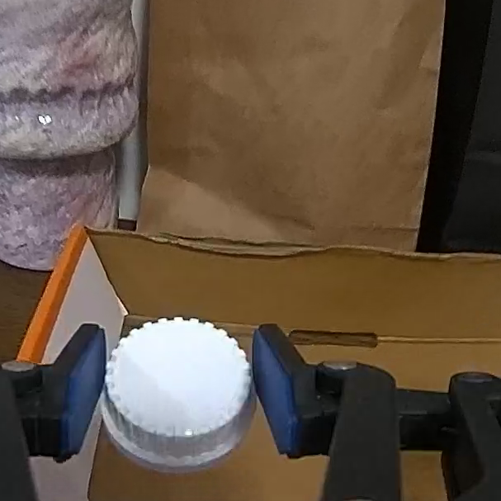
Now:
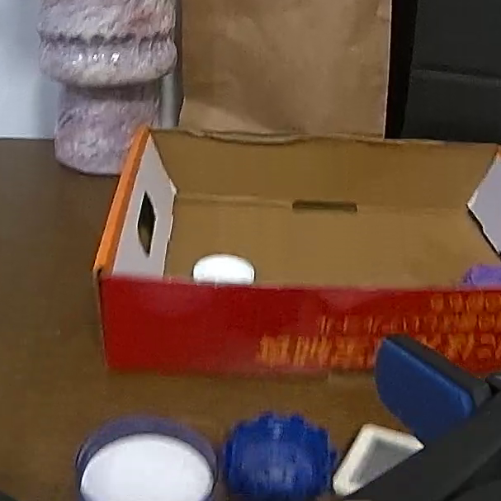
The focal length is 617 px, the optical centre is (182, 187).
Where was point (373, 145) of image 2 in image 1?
[405, 260]
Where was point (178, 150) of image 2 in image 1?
[130, 259]
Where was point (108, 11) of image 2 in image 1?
[34, 54]
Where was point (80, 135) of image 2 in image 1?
[3, 219]
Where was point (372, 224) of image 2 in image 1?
[397, 365]
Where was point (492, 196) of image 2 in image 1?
out of view
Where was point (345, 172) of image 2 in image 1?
[365, 294]
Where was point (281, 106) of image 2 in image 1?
[279, 187]
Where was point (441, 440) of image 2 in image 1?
on the gripper
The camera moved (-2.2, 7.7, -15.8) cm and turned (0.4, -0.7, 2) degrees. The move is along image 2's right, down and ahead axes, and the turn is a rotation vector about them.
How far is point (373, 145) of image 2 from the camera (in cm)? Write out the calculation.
Same point in image 1: (405, 260)
Lens distortion: too large to triangulate
Depth by eye ≈ 50.7 cm
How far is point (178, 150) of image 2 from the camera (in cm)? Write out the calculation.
Same point in image 1: (130, 259)
Lens distortion: small
Without the rotation = (130, 259) rotated by (-0.4, 0.7, -2) degrees = (140, 265)
Disparity in y = 265 - 150 = 115 px
Pixels from centre = 265 - 187 = 78 px
Depth = (focal length · move down - pixels from centre · move ahead) / disparity = (617 · 7.7 - 78 · (-15.8)) / 115 = (4750.9 - (-1232.4)) / 115 = 5983.3 / 115 = 52.0 cm
